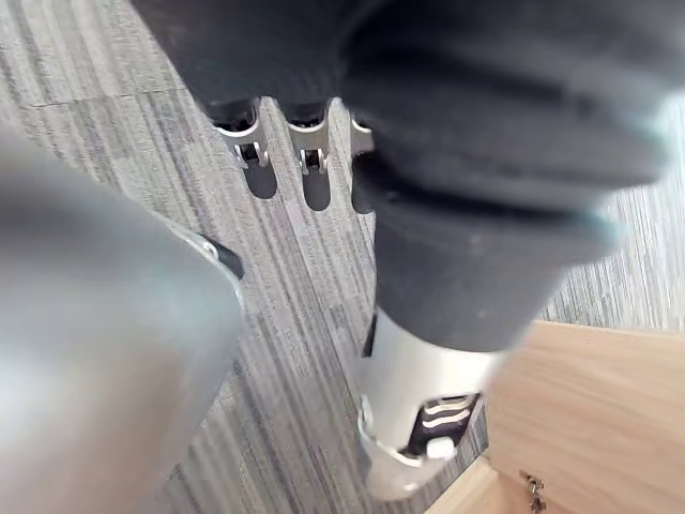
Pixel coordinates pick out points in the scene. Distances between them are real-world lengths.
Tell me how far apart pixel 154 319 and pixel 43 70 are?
586 millimetres

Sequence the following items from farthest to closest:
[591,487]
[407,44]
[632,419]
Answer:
[591,487] > [632,419] > [407,44]

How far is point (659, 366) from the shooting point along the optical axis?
50.5cm

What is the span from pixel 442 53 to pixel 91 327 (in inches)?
5.38

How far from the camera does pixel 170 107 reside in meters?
0.571

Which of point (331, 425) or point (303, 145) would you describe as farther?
point (331, 425)

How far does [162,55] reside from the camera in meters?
0.554

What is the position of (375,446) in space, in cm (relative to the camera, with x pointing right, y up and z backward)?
(0.6, -4.9, -8.8)

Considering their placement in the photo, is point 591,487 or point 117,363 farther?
point 591,487

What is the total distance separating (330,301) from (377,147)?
0.683 metres

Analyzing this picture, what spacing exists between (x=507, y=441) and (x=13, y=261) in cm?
92.6

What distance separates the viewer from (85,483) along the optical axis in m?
0.118

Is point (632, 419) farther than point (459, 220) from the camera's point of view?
Yes

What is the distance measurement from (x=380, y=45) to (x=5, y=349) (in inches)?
3.84

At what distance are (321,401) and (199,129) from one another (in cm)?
59.8

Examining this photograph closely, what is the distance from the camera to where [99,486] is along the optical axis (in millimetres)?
124

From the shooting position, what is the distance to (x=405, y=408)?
61 mm

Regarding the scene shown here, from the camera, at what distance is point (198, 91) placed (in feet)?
0.267

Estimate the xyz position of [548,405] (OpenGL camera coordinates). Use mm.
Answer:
(407, -289, -674)

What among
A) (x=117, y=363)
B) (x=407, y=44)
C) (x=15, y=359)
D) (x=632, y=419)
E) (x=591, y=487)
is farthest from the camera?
(x=591, y=487)

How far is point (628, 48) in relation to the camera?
3.6 centimetres

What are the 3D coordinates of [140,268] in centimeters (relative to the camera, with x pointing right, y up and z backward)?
(-8.7, -0.1, -13.4)

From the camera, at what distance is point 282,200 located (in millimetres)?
672
